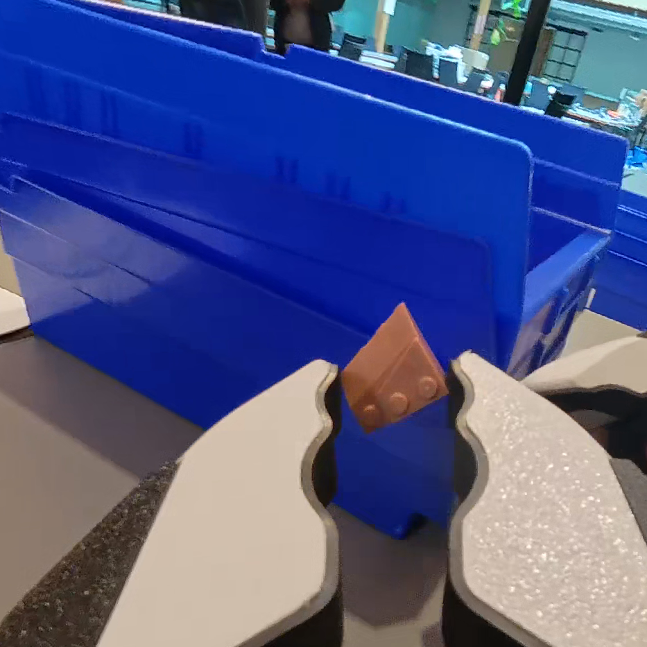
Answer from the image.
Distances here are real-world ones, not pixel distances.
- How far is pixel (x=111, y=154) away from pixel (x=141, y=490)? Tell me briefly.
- Best guess: 8.4 inches.
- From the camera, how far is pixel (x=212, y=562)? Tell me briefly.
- Close to 2.9 inches.
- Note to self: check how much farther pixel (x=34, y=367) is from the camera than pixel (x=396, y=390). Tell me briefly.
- by 8.0 inches
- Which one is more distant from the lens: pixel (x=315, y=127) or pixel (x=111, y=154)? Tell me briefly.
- Pixel (x=111, y=154), by depth.
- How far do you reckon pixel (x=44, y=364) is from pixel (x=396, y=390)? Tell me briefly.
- approx 10.7 inches
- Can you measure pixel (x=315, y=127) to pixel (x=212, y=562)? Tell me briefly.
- 6.4 inches or so.
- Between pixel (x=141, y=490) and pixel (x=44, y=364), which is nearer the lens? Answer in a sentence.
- Pixel (x=141, y=490) is in front.
